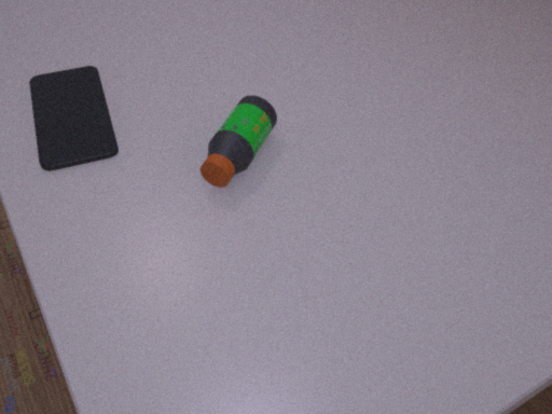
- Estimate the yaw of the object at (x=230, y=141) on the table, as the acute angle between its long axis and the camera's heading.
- 21 degrees
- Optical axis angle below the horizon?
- 49 degrees
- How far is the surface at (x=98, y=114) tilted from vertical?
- 90 degrees
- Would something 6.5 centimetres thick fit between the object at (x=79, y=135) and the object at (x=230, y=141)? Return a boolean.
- true
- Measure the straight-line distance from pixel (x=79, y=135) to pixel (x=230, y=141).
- 16.8 centimetres
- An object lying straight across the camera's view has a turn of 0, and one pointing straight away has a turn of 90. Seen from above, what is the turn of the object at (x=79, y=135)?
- 70 degrees
